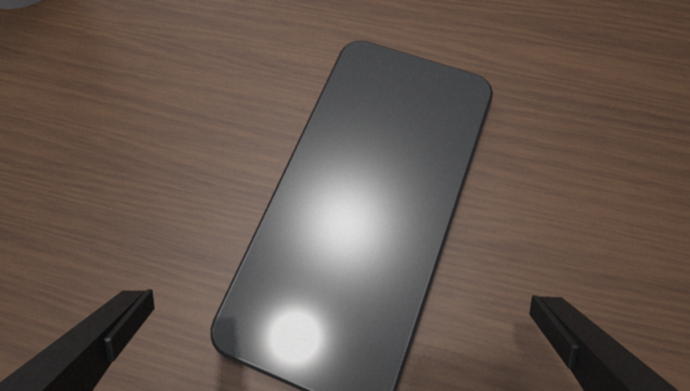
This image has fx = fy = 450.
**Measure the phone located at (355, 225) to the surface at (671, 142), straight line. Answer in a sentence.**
From the phone located at (355, 225) to the surface at (671, 142) it is 14.7 centimeters.

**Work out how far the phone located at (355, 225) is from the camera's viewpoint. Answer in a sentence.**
The distance from the camera to the phone located at (355, 225) comes out to 18.5 centimeters.

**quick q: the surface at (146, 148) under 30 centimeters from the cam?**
Yes.

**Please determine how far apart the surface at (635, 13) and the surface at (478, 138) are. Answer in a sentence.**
Measured in 3D, the distance from the surface at (635, 13) to the surface at (478, 138) is 11.4 centimeters.

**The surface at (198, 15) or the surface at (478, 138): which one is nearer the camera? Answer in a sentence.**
Measured from the camera, the closer of the surface at (198, 15) and the surface at (478, 138) is the surface at (478, 138).

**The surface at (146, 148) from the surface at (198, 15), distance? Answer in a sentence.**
The estimated distance from the surface at (198, 15) to the surface at (146, 148) is 7.9 centimeters.

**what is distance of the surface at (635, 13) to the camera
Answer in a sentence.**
From the lens, the surface at (635, 13) is about 22.6 centimeters away.

